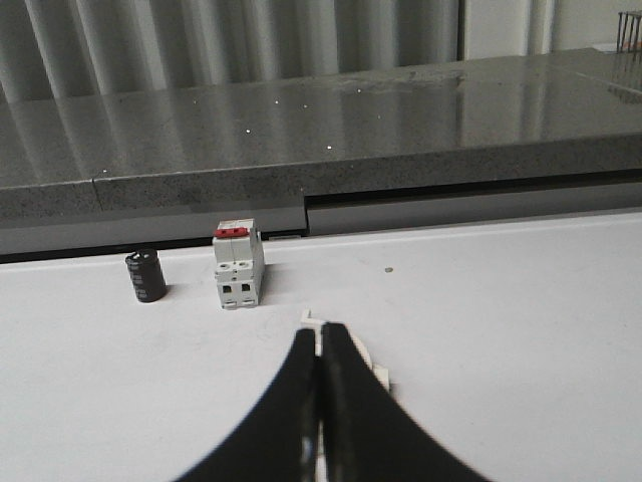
Q: Need depth of the spot at pixel (104, 89) from the camera.
1) 60 in 2) 43 in 3) 31 in 4) 85 in
A: 2) 43 in
Q: How far is the spot at pixel (146, 434) from the spot at pixel (448, 262)?
1) 3 in 2) 13 in 3) 1 in 4) 6 in
A: 2) 13 in
Q: How far off is the spot at pixel (182, 424) from whoever took this picture?
1) 5 in 2) 22 in 3) 9 in 4) 14 in
A: 4) 14 in
Q: I want to know how far the spot at pixel (146, 434) is from the camera.
1) 13 in 2) 26 in 3) 7 in
A: 1) 13 in
Q: Which one is more in the foreground, the spot at pixel (468, 309) or the spot at pixel (448, 262)?
1) the spot at pixel (468, 309) 2) the spot at pixel (448, 262)
A: 1) the spot at pixel (468, 309)
Q: Estimate depth: the spot at pixel (531, 27).
1) 40 in 2) 19 in 3) 28 in
A: 1) 40 in
